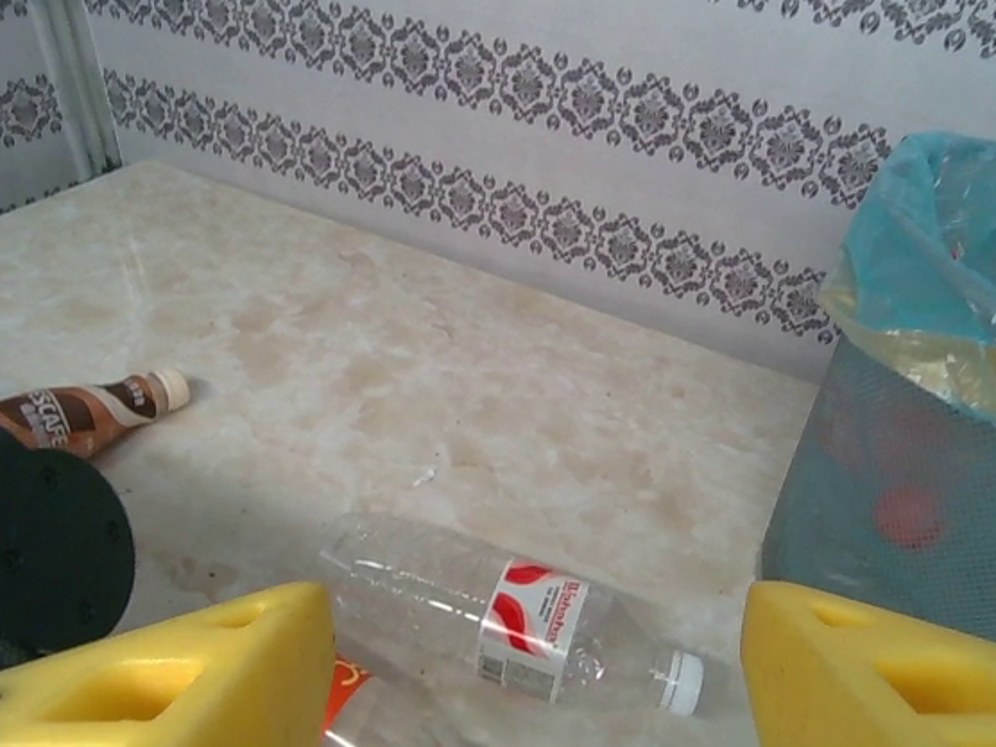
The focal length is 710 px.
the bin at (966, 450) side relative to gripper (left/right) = right
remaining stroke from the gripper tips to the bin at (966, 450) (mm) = 163
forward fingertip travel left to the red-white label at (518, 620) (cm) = 21
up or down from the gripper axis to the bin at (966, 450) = down
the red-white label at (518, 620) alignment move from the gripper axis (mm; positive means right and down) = [-9, 223]
